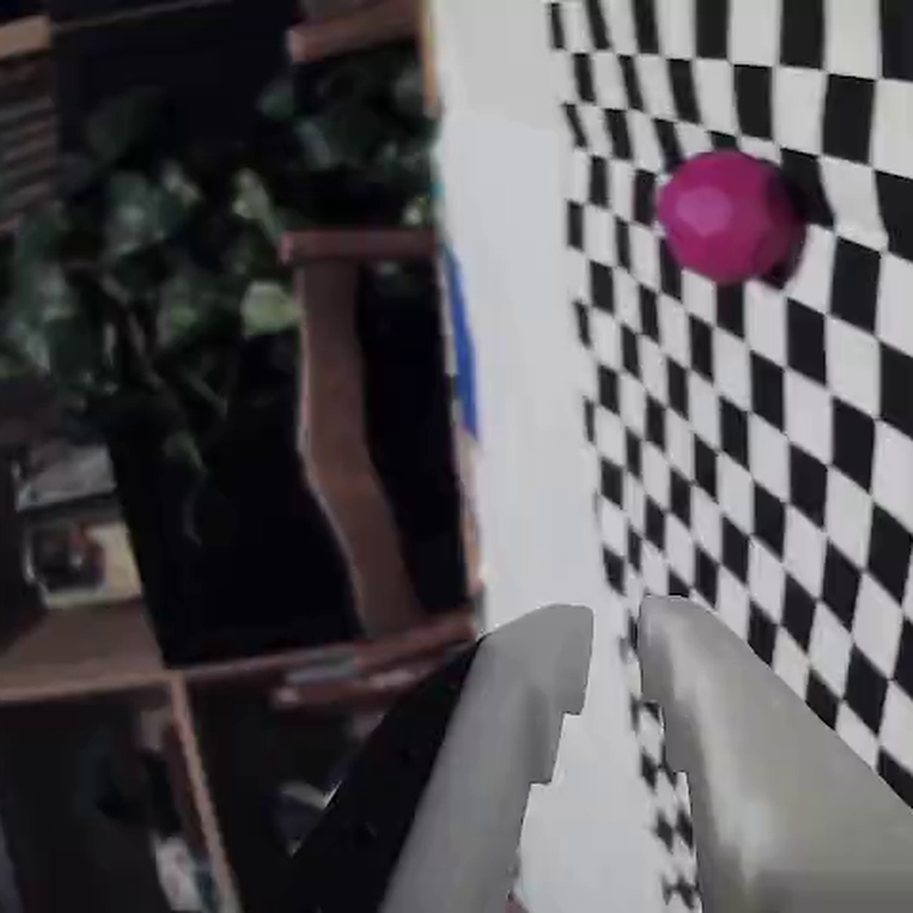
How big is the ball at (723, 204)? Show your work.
Real size ≈ 3.2 cm
Edges: (707, 155), (748, 278)
Size in pixels = √((748 - 707)² + (278 - 155)²) = 130 px
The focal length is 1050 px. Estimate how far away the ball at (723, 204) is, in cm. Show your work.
Depth = focal length × real size / size in pixels = 1050 × 3.2 / 130 = 25.8 cm
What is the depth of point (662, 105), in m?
0.303
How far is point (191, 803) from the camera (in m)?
1.527
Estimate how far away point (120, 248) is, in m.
0.924
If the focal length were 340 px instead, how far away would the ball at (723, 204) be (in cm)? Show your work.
Depth = focal length × real size / size in pixels = 340 × 3.2 / 130 = 8.4 cm
